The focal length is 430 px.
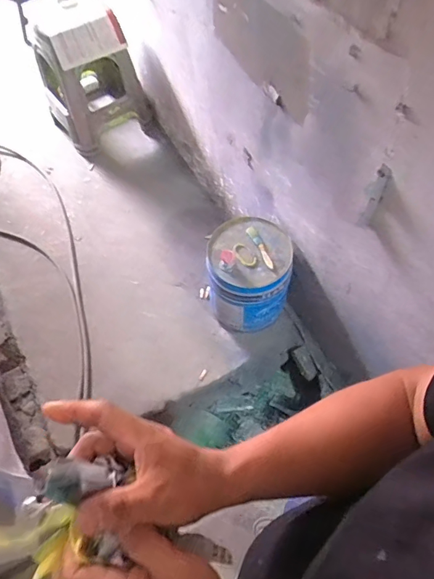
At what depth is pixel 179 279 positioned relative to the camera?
1.862 metres

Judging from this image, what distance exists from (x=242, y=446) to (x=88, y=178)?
2.083 meters

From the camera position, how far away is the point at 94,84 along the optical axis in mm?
2594

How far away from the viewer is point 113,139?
7.570 ft

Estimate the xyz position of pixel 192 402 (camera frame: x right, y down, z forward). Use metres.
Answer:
(-0.089, 0.417, 1.576)

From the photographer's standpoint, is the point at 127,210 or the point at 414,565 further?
the point at 127,210

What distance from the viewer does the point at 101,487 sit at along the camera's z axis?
0.938 ft

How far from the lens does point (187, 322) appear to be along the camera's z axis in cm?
173.5

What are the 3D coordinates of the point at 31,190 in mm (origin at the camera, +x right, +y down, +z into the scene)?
(-908, -482, 2148)

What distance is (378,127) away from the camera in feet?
2.853

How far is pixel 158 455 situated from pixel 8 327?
1611 millimetres

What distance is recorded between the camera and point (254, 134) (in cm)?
143.6

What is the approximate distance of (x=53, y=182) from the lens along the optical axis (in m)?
2.202

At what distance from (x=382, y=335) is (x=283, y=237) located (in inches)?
19.06

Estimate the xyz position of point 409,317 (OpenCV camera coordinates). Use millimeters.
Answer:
(459, 68, 1032)

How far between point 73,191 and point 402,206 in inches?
66.66

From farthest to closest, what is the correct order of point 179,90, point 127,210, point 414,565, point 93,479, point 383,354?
point 127,210
point 179,90
point 383,354
point 93,479
point 414,565

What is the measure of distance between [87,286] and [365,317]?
113.8cm

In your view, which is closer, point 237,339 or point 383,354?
point 383,354

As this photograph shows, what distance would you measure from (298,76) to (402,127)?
0.340 m

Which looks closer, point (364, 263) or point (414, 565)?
point (414, 565)

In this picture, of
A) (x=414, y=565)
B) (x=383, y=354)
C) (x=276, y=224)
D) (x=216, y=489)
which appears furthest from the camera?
(x=276, y=224)

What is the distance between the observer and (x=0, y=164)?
2206 mm
